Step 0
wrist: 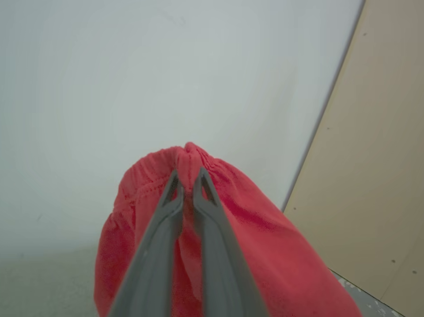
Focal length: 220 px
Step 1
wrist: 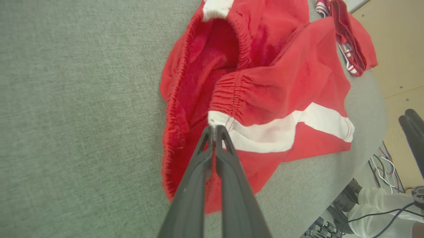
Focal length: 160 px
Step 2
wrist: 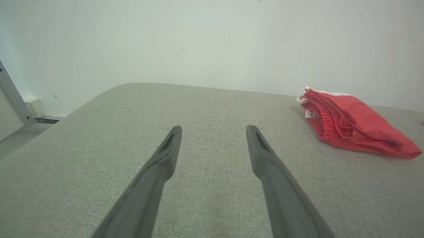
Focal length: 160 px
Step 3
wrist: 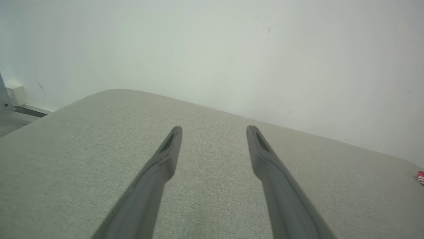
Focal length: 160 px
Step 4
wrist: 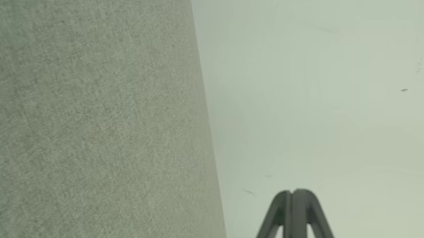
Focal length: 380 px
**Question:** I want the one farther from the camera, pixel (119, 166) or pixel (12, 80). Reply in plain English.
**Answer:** That would be pixel (119, 166).

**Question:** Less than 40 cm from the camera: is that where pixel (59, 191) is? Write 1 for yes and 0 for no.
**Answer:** 1

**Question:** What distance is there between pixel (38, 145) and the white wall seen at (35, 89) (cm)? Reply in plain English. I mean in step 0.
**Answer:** I get 11.2 cm.

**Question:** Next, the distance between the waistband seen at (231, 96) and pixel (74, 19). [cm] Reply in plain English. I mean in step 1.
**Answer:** Just about 14.3 cm.

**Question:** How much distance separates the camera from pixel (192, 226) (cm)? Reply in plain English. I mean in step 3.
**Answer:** About 18.2 cm from the camera.

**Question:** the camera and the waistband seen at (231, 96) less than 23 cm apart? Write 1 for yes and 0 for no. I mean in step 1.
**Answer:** 1

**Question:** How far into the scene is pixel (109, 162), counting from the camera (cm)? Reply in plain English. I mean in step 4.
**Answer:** Close to 26.5 cm.

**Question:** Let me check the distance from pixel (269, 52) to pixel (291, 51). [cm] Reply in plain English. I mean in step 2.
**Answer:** Close to 7.9 cm.

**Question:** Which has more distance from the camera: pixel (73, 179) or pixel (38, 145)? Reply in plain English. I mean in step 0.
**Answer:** Pixel (73, 179).

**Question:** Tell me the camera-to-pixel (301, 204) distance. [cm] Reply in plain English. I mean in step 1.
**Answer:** It's 19.9 cm away.

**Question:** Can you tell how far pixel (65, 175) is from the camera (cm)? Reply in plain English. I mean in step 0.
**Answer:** I'd say 45.2 cm.

